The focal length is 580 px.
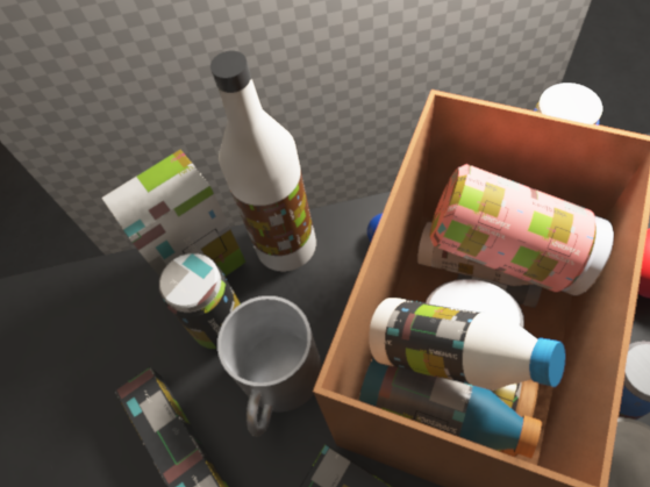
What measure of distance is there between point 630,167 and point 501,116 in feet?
0.412

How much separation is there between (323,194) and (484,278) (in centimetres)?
77.9

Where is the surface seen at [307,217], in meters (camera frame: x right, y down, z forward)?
(-0.020, -0.029, 0.654)

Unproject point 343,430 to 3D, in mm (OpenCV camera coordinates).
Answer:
(16, 165, 508)

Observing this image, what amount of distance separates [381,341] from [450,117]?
238mm

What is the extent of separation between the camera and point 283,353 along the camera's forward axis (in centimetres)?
65.4

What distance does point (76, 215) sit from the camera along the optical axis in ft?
4.045

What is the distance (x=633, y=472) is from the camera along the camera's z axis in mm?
530

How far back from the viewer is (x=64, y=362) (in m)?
0.679

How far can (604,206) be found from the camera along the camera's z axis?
0.582 m

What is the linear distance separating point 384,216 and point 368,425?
0.168m

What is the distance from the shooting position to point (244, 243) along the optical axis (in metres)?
0.734

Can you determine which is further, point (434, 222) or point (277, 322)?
point (277, 322)

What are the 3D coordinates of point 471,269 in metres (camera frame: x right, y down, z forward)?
(0.153, 0.027, 0.602)

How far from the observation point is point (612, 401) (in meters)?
0.392

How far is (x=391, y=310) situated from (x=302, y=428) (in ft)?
0.762

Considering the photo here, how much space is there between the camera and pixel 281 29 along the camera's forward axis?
93.0cm

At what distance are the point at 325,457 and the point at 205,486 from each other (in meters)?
0.124

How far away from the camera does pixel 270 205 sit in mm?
580
